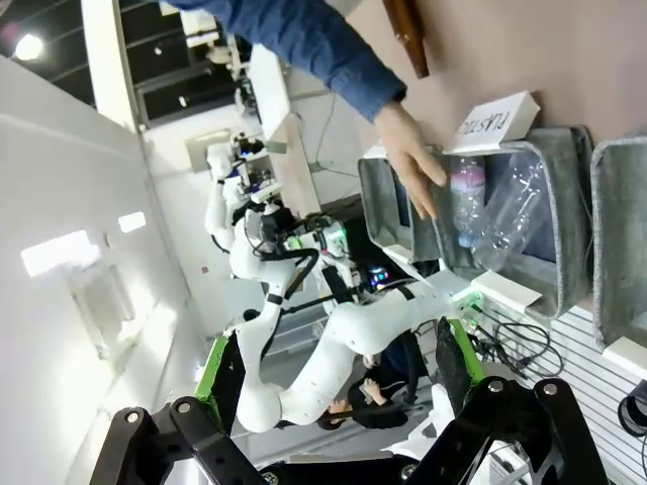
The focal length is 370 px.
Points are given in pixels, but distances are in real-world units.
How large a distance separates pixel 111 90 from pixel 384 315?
5.018m

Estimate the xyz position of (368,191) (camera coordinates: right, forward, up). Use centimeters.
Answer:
(11.7, 94.0, 15.0)

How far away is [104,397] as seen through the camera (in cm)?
209.6

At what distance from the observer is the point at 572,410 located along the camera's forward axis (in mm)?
76

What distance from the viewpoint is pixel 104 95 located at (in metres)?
4.128

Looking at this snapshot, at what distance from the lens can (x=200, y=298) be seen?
5.567m

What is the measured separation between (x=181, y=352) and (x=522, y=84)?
15.171 feet

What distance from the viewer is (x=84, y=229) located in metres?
2.652

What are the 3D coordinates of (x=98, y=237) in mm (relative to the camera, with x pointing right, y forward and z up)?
(-2016, 2888, 106)

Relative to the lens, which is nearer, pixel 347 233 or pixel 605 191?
pixel 605 191

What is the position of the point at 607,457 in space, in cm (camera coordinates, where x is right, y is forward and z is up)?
(62.6, 53.8, -45.8)

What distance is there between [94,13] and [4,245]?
405.2cm

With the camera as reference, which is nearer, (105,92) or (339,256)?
(339,256)

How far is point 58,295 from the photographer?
197.6 centimetres

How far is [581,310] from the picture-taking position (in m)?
0.589

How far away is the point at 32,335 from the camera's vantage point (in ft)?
5.148

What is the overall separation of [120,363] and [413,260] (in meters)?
2.697

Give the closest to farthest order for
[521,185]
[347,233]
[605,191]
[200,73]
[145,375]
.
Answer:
[605,191]
[521,185]
[347,233]
[145,375]
[200,73]

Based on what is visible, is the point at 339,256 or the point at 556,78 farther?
the point at 339,256

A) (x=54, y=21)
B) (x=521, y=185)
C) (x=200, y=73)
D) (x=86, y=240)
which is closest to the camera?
(x=521, y=185)

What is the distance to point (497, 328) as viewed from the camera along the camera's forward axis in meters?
0.870

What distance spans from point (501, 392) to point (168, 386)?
13.064 ft

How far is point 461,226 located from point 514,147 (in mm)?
260
